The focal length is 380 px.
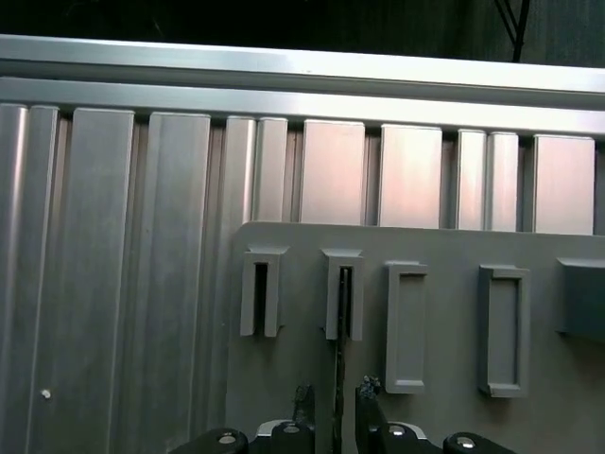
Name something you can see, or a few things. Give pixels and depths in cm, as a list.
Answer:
- grey fixture plate (435,248): 18.2 cm

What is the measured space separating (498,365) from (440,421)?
0.04 meters

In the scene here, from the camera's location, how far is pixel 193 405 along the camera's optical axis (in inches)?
7.30

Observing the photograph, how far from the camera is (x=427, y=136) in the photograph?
19.1cm

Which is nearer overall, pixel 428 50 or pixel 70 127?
pixel 70 127

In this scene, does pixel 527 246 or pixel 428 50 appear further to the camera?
pixel 428 50

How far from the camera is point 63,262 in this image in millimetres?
186

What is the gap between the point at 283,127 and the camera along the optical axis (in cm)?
19.1

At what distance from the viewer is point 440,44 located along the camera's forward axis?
102.0 cm

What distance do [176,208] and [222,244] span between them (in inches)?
1.17

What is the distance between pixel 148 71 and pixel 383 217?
0.14m

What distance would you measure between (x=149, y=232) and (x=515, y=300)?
0.18 metres

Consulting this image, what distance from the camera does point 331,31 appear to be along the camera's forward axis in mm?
1016

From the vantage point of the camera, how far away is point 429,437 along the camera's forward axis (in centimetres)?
18.0

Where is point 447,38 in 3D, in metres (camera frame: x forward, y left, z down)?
(1.022, -0.403, -0.533)

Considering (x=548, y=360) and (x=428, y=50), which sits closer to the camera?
(x=548, y=360)

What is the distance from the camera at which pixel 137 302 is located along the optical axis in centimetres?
18.6

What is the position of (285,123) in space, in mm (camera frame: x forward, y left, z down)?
(191, 8, -55)
